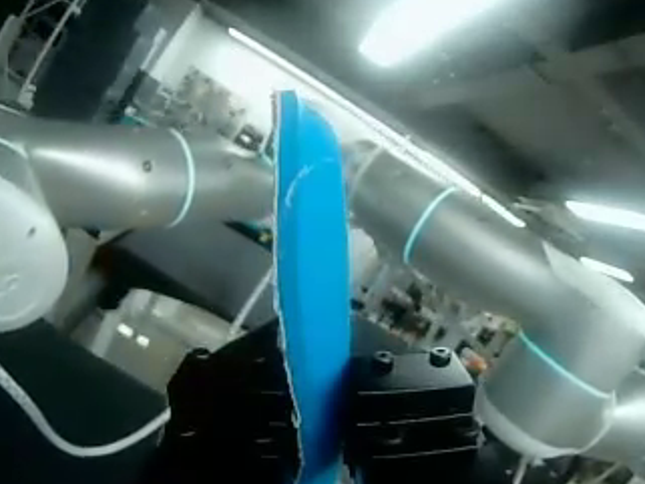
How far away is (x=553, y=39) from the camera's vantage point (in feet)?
8.47

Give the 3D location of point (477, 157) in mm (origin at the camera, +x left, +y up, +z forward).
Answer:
(-2163, 1118, 5571)

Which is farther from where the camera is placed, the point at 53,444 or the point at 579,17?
the point at 579,17

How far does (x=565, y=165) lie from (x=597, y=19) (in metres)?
2.46

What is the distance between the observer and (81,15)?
1.49 m

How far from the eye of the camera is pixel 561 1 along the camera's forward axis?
2.18 m

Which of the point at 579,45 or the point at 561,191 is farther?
the point at 561,191

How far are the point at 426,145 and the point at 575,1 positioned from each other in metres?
3.67

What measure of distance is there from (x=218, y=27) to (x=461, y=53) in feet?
12.26

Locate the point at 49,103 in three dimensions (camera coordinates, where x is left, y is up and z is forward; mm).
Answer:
(1190, 543, 1491)

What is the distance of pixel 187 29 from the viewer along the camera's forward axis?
5504 mm

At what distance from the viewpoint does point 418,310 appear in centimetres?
364.1

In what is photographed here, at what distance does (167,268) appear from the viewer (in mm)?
1331

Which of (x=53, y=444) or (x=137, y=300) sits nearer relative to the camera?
(x=53, y=444)

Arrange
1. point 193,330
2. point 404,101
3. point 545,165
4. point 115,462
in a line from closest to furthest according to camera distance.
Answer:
point 115,462 < point 193,330 < point 545,165 < point 404,101

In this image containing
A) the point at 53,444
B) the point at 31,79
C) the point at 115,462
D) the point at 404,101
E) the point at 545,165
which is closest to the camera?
the point at 53,444

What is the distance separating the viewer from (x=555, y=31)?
8.153 ft

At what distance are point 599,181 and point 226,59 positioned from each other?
527.1cm

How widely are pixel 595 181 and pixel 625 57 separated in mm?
2517

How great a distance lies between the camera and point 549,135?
12.825ft

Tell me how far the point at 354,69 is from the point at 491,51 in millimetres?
2479

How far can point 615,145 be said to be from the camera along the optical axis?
10.802 feet

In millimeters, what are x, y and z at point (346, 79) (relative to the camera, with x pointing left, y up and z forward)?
(-338, 2223, 5534)
